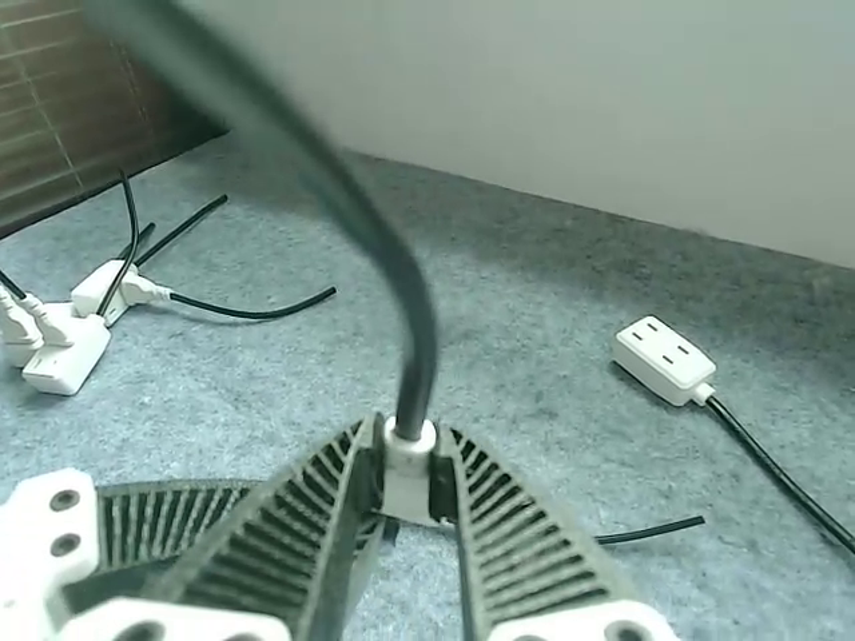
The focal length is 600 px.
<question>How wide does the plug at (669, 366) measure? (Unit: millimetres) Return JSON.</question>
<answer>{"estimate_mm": 33}</answer>
